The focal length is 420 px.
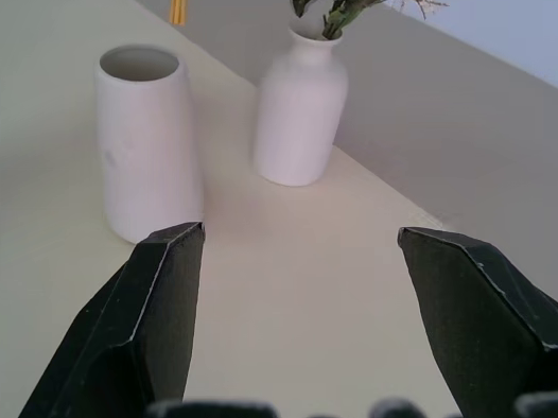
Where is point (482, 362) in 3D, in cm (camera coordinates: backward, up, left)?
(-7.2, -2.6, -3.4)

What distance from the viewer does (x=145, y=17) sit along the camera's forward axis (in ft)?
2.026

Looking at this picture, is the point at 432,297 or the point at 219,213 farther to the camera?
the point at 219,213

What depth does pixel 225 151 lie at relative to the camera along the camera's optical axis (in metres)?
0.423

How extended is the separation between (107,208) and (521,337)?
302mm

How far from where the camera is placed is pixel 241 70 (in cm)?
54.2

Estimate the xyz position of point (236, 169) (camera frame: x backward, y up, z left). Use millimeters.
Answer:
(-407, 39, 41)

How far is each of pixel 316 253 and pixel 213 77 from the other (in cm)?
28.3

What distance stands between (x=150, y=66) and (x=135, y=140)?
2.20 inches

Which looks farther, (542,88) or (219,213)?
(542,88)

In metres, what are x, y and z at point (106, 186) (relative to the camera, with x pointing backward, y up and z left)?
(-0.300, 0.016, 0.124)

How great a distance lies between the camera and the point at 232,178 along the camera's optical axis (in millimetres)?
398

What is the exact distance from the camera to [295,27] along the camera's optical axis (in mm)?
335

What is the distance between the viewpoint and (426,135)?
19.70 inches

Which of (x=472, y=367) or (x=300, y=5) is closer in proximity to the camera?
(x=472, y=367)

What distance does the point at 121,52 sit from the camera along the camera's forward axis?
266mm

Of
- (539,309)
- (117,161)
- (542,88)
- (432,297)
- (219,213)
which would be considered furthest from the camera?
(542,88)

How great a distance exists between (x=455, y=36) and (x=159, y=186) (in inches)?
24.90

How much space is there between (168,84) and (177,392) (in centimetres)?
20.8

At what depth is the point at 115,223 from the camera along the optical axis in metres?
0.318

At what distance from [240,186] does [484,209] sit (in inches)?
9.59

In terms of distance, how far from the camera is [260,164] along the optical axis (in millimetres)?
399

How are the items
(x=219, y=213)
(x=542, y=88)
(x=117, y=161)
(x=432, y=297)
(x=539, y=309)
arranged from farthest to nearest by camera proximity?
(x=542, y=88) → (x=219, y=213) → (x=117, y=161) → (x=432, y=297) → (x=539, y=309)
